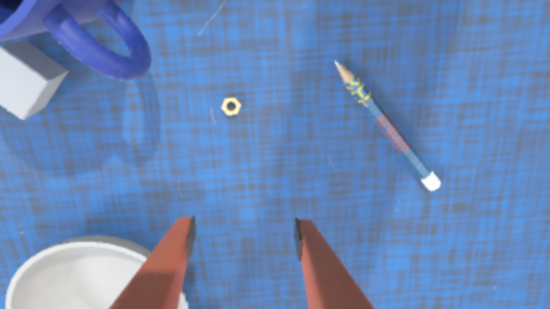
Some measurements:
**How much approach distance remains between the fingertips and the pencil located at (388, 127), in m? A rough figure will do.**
About 0.11 m along the axis.

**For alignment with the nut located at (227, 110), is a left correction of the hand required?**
yes

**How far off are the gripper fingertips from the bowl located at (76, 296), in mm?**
Roughly 209 mm.

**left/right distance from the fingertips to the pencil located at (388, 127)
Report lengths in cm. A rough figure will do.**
8 cm to the right to line up with the pencil located at (388, 127).

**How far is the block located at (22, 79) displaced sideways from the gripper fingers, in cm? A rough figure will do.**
From here, 12 cm to the left.

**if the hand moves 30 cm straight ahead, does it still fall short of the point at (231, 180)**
no

